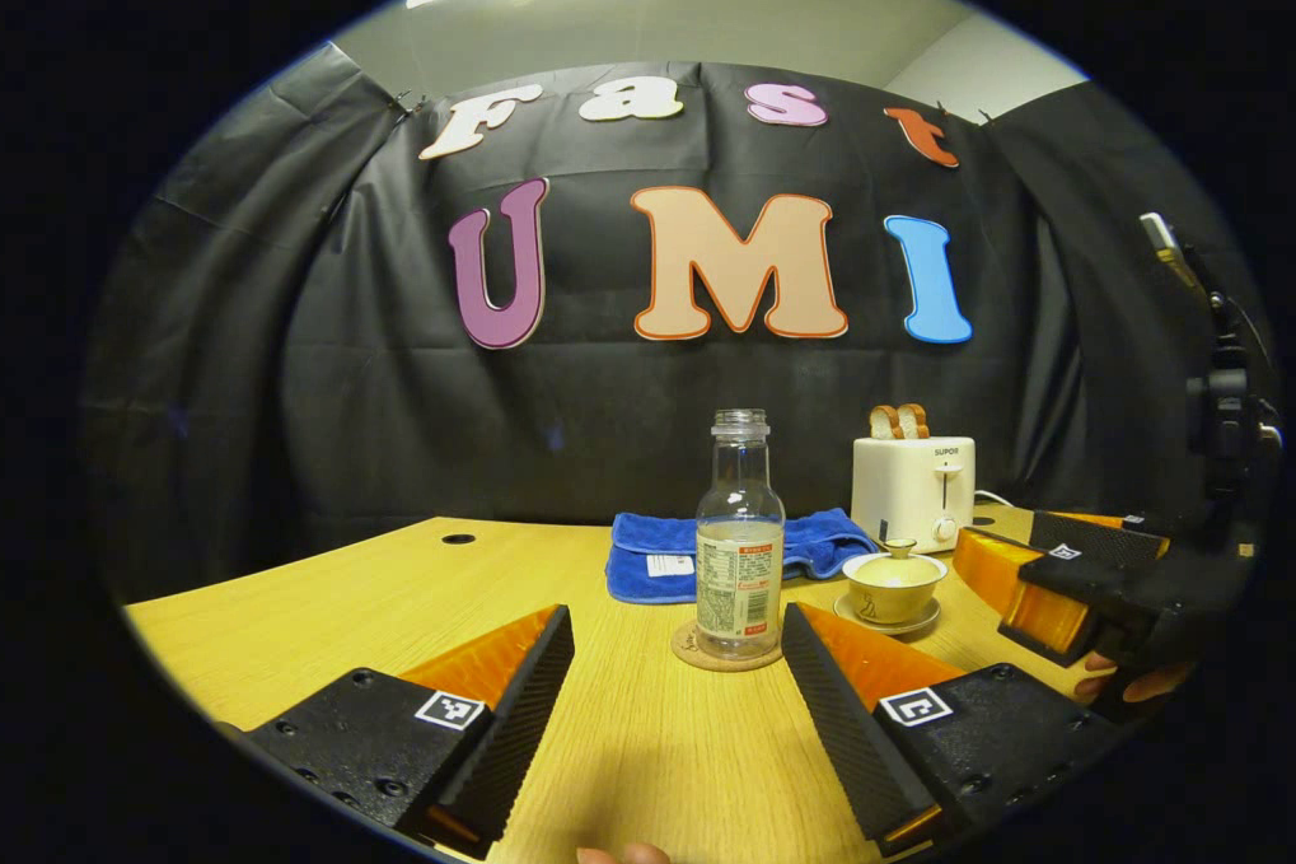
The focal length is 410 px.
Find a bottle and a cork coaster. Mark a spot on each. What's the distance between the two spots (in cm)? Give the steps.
Bottle: at (742, 508), depth ~ 25.2 cm
Cork coaster: at (684, 645), depth ~ 27.2 cm
Difference in the image plane ~ 13.3 cm
Depth difference = 27.2 - 25.2 = 2.0 cm
Total distance = sqrt(difference in the image plane**2 + depth difference**2) = sqrt(13.3**2 + 2.0**2) = 13.4 cm
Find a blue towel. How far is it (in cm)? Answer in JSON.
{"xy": [820, 546], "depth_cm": 39.8}
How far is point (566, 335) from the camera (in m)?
0.618
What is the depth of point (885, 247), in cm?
60.5
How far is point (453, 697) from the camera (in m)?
0.063
